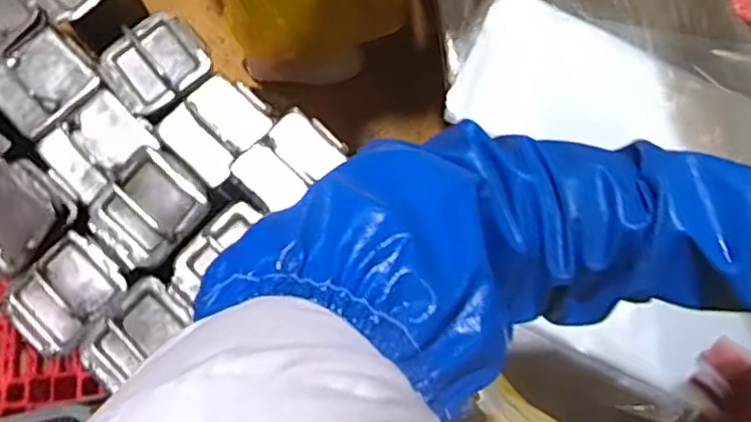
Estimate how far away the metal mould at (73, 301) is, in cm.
76.4
